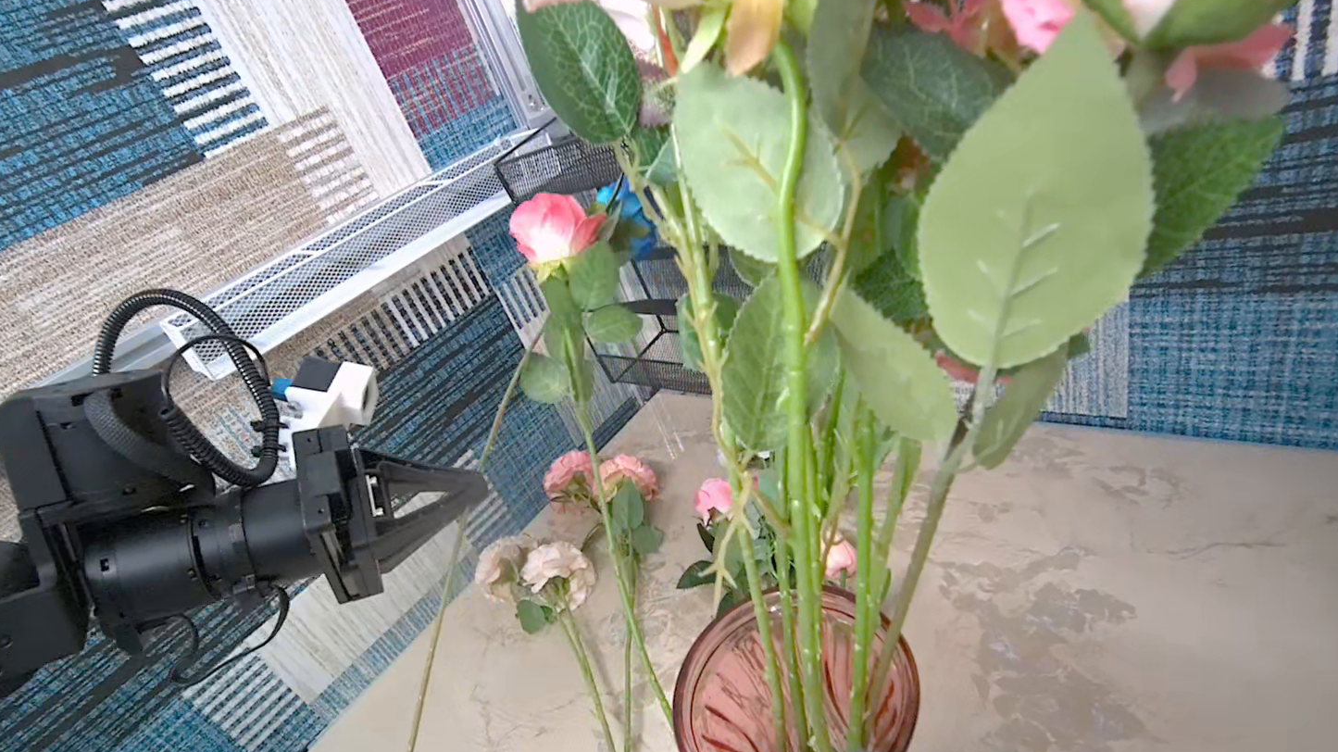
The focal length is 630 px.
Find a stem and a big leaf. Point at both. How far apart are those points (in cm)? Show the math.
Stem: pixel (568, 624), depth: about 66.1 cm
Big leaf: pixel (1038, 207), depth: about 12.9 cm
Difference across the image: about 27.8 cm
Depth difference = 66.1 - 12.9 = 53.2 cm
Straight-line distance = sqrt(difference across the image^2 + depth difference^2) = sqrt(27.8^2 + 53.2^2) = 60.0 cm
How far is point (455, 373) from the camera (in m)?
0.821
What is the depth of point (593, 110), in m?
0.197
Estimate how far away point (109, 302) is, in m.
0.577
